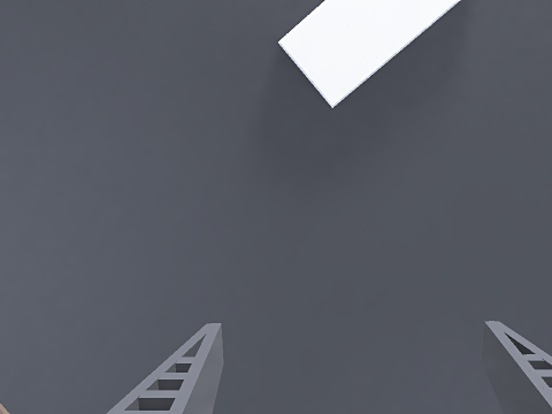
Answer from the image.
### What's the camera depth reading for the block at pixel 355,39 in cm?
Approximately 34.0 centimeters.

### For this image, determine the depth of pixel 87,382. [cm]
Approximately 45.6 centimeters.

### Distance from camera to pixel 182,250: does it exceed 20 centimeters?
Yes.

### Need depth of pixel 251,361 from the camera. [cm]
Approximately 44.6 centimeters.

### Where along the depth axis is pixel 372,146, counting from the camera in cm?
Approximately 39.4 centimeters.

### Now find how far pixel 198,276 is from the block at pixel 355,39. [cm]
Approximately 19.6 centimeters.

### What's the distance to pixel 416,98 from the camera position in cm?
Approximately 38.3 centimeters.

